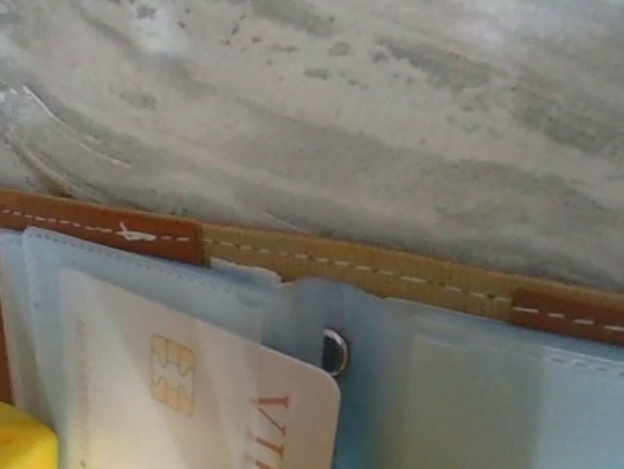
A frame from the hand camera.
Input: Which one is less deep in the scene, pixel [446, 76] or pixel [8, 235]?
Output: pixel [446, 76]
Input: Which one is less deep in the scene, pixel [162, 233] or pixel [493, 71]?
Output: pixel [493, 71]
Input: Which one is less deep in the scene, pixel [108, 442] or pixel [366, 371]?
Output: pixel [366, 371]
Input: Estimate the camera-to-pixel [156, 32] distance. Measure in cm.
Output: 9
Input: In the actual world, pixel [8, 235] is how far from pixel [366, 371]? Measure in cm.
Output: 7
